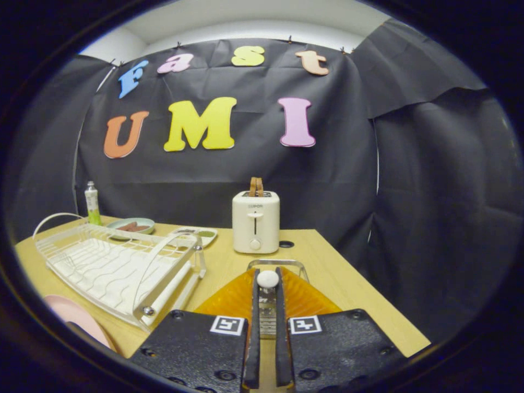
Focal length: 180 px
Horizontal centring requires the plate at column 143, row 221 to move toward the right.
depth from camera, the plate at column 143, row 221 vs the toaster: farther
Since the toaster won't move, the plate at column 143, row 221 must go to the right in the image to meet it.
